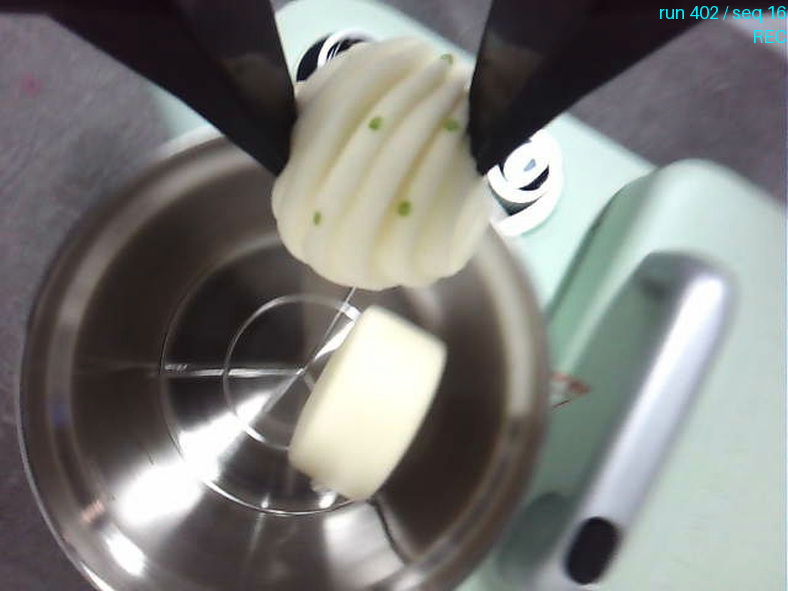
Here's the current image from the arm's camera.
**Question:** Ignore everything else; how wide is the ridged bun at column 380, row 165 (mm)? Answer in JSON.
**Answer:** {"value_mm": 41}

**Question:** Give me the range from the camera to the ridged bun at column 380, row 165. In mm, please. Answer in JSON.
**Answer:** {"value_mm": 109}

